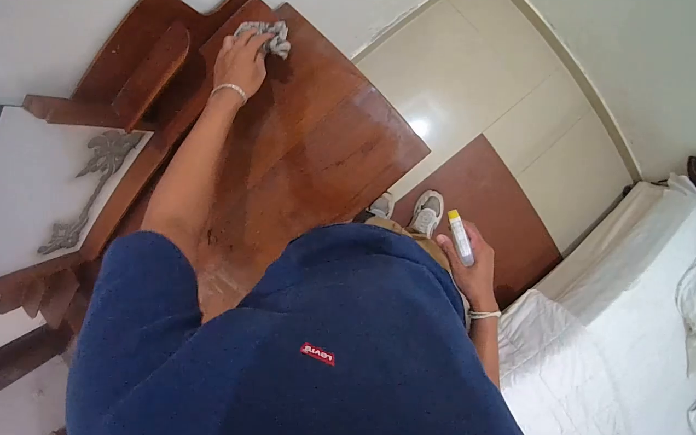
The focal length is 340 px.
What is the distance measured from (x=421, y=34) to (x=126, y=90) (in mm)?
1152

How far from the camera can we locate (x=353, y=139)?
2.209 ft

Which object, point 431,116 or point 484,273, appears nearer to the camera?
point 484,273

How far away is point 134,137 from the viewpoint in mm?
616

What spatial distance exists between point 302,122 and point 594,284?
101.4 centimetres

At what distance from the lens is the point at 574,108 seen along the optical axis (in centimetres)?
117.6

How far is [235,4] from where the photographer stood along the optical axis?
508 mm

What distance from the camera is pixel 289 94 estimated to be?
672 mm

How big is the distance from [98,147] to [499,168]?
137.3 cm

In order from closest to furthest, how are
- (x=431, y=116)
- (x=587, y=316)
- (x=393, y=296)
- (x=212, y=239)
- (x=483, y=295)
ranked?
(x=393, y=296) → (x=483, y=295) → (x=212, y=239) → (x=587, y=316) → (x=431, y=116)

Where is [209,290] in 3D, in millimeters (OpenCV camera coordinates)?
(-342, 180, 773)

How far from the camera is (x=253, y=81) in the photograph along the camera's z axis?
49.4cm

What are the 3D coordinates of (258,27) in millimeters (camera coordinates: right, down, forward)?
(-159, -344, 525)

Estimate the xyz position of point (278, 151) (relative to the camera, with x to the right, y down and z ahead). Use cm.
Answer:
(-14.7, -13.9, 69.3)

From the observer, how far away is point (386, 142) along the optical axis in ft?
2.20

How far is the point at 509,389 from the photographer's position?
0.88 metres

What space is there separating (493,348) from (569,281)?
73.6 cm

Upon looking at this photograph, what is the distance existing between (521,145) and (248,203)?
112.8 centimetres

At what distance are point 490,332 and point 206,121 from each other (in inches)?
21.20

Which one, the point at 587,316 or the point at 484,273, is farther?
the point at 587,316

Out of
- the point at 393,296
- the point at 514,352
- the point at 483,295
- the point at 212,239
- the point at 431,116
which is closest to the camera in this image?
the point at 393,296

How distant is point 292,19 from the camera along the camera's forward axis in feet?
2.10
